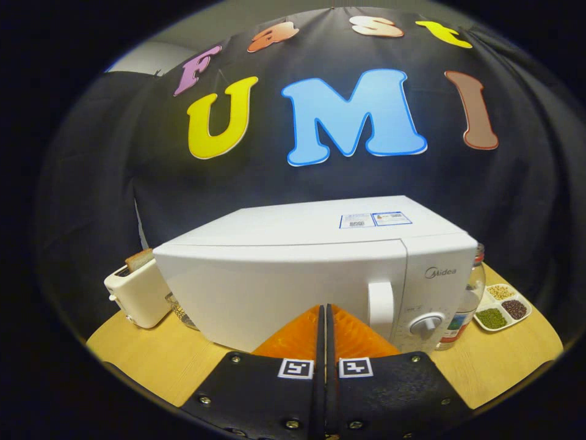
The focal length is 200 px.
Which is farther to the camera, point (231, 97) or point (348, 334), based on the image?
point (231, 97)

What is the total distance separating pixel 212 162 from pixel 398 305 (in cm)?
65.6

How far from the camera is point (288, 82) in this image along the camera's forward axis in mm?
458

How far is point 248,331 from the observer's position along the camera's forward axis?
0.220m

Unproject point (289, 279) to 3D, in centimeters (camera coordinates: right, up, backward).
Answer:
(-0.5, -5.7, -16.3)

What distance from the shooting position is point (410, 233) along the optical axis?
0.510 ft

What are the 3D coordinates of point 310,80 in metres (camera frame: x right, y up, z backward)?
(0.024, 0.450, -0.432)

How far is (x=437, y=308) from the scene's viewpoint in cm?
13.6

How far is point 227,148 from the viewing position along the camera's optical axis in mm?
573

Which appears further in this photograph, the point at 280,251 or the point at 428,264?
the point at 280,251

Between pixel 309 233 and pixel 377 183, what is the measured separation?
32.5 cm

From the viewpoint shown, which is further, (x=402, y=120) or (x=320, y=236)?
(x=402, y=120)

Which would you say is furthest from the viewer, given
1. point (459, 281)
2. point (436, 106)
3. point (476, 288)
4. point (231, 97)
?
point (231, 97)

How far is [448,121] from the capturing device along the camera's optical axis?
324 millimetres

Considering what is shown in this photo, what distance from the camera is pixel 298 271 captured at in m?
0.157

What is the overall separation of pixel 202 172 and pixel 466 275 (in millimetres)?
725

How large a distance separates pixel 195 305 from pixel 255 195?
1.339ft

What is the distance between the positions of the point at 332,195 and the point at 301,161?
0.133 m

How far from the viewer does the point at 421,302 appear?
0.138m

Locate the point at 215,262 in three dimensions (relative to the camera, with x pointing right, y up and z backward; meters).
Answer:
(-0.078, -0.046, -0.184)

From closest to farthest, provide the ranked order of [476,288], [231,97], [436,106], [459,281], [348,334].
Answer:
[348,334]
[459,281]
[476,288]
[436,106]
[231,97]

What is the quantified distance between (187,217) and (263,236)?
605 mm

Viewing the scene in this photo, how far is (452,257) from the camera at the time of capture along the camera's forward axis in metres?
0.117
